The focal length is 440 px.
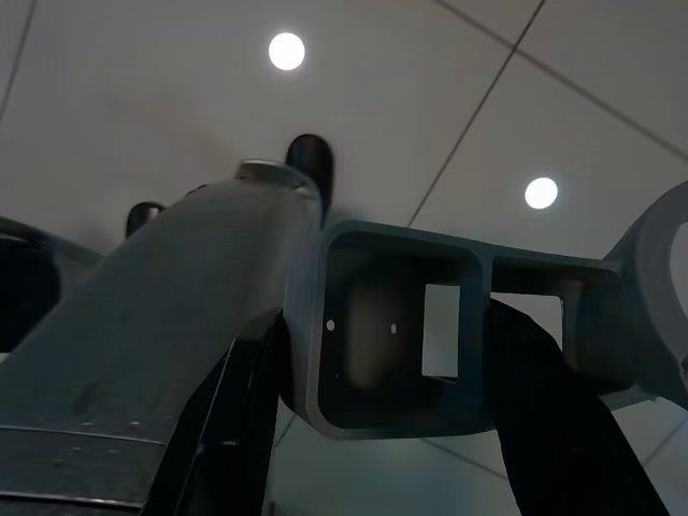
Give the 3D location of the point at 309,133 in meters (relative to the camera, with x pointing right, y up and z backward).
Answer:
(-0.052, 0.171, -0.621)

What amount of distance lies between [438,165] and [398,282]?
21.33 inches

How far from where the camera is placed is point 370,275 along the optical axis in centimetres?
11.5

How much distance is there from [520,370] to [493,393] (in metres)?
0.014

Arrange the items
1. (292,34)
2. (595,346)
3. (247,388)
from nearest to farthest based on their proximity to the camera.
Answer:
(247,388)
(595,346)
(292,34)

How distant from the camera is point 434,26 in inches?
23.83

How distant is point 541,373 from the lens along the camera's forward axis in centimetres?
7.9

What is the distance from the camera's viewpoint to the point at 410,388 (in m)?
0.117

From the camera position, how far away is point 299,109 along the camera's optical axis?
61.8 cm

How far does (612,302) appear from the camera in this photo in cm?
11.1

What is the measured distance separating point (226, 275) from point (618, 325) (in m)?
0.118

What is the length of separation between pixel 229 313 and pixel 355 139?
1.721 ft

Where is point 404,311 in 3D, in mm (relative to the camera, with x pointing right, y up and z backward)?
(16, -16, -119)

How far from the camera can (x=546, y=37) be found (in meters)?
0.607

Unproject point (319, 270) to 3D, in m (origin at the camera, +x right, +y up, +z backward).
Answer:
(-0.005, -0.003, -0.090)

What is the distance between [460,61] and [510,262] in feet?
1.918

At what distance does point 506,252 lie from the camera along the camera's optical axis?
0.104 metres

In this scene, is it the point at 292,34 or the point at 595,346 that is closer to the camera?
the point at 595,346

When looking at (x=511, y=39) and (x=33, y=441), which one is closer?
(x=33, y=441)

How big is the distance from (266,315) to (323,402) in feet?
0.081

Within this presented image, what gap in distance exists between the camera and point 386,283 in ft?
0.385

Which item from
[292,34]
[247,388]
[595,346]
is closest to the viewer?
[247,388]
